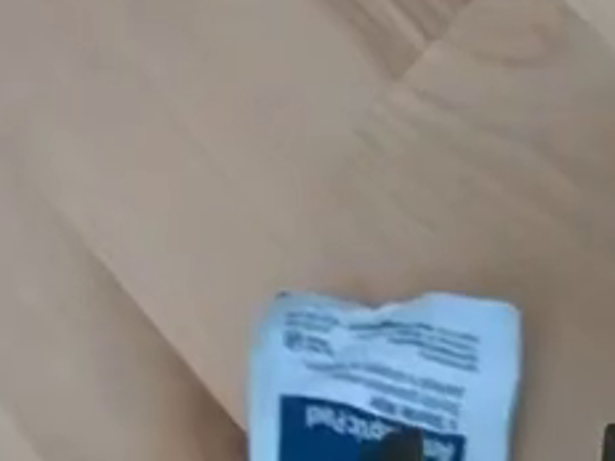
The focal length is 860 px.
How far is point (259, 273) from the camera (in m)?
0.154
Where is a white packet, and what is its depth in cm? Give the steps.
Location: (366, 371)
Edge pixels: (247, 404), (509, 438)
Size in the image = sqrt((509 - 247)^2 + (438 - 404)^2) = 264 px
True size ≈ 4.8 cm
Distance from the camera = focal length * true size / size in the image = 860 * 4.8 / 264 = 15.6 cm
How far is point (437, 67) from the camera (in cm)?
13.1
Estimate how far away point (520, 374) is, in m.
0.139
